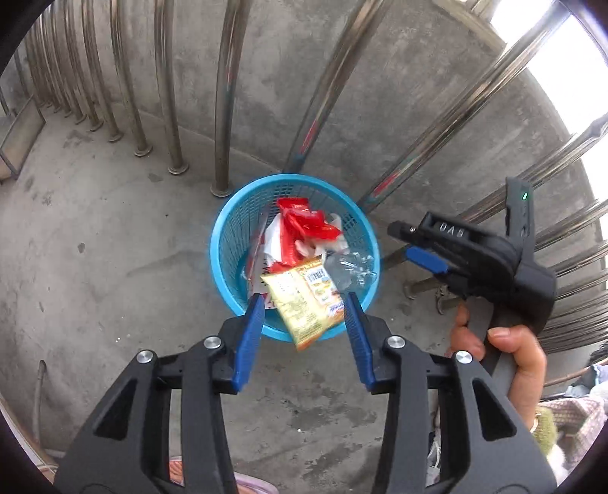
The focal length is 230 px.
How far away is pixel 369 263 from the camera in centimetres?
35.8

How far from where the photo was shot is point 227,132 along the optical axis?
0.381m

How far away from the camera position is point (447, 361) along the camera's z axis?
7.1 centimetres

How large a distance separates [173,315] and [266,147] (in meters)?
0.462

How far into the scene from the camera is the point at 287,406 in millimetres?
427

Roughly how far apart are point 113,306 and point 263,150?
21.41 inches

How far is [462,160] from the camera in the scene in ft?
1.201

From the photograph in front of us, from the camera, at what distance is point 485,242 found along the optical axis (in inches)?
5.08

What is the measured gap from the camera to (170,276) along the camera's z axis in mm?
454

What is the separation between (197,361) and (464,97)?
317 millimetres

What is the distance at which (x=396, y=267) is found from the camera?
636mm

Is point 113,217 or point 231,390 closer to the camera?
point 231,390

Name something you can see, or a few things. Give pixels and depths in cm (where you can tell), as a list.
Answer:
- blue basket (228,243): 33.7 cm
- clear plastic bottle (349,270)
- red wrapper (307,224)
- concrete floor (95,247)
- yellow snack packet (304,304)

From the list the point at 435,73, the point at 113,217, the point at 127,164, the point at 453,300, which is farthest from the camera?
the point at 453,300

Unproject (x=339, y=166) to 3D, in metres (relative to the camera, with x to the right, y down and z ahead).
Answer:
(0.083, -0.180, 0.532)

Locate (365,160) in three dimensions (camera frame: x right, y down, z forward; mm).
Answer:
(135, -182, 487)

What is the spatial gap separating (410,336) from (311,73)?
683mm

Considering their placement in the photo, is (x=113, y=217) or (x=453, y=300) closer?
(x=113, y=217)
